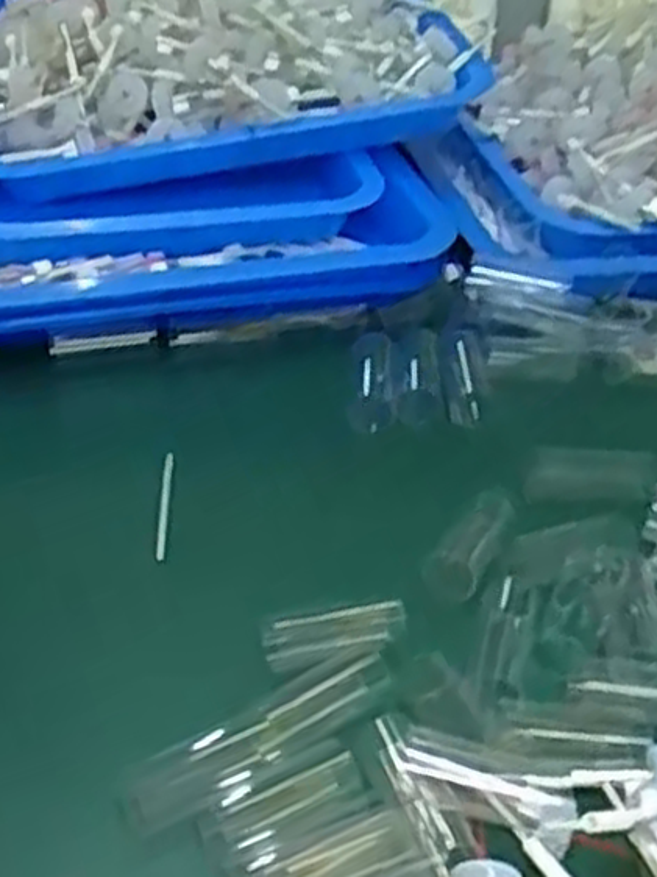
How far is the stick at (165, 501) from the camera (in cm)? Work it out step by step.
Edge pixels: (170, 452), (158, 563)
Real span ~ 4.5 cm
Apparent span = sqrt((170 - 158)**2 + (563 - 452)**2) = 112 px
Focal length ~ 1110 px
Distance from the camera = focal length * real span / apparent span = 1110 * 4.5 / 112 = 44.6 cm
